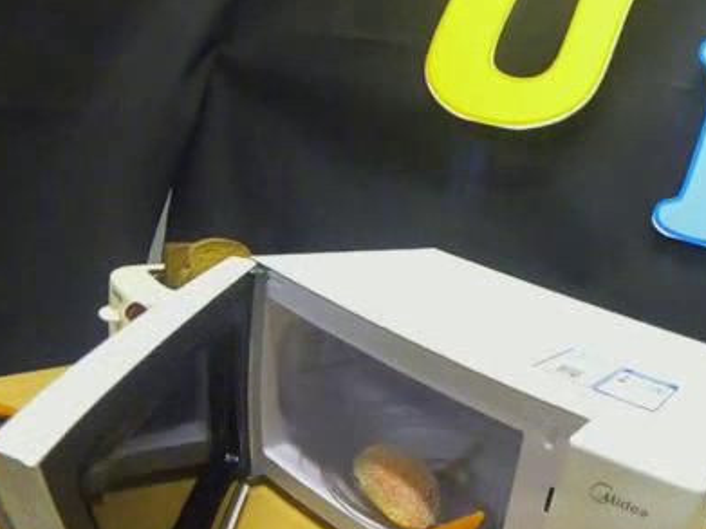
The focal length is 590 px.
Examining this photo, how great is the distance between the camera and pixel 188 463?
1.609 feet

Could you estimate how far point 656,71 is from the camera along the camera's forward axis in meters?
0.625

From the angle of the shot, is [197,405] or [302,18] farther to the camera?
[302,18]

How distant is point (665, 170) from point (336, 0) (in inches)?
26.97

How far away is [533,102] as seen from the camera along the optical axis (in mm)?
737

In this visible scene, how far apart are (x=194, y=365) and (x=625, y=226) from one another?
52.4 centimetres

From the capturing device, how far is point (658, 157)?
621 millimetres

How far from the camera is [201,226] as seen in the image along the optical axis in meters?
1.092

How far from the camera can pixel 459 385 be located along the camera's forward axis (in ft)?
1.105

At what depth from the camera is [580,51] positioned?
0.694 metres

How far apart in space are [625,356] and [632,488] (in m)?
0.177

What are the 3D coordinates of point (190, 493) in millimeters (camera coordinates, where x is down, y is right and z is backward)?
(219, -172, -483)

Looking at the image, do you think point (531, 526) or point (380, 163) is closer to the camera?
point (531, 526)

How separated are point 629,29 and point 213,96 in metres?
0.812

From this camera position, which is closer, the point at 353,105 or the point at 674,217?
the point at 674,217

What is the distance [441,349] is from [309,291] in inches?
5.28

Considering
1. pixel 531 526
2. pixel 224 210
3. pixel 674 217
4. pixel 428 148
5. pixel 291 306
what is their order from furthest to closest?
pixel 224 210 → pixel 428 148 → pixel 674 217 → pixel 291 306 → pixel 531 526

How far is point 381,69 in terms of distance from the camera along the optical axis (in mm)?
904

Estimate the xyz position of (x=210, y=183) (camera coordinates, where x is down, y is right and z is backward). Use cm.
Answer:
(-16.7, -28.7, -108.9)

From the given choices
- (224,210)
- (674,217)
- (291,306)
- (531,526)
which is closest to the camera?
(531,526)

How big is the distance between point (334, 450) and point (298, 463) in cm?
3.9

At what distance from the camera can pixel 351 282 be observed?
1.626 feet

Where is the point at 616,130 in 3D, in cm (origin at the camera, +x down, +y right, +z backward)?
(-19.8, 32.2, -66.1)
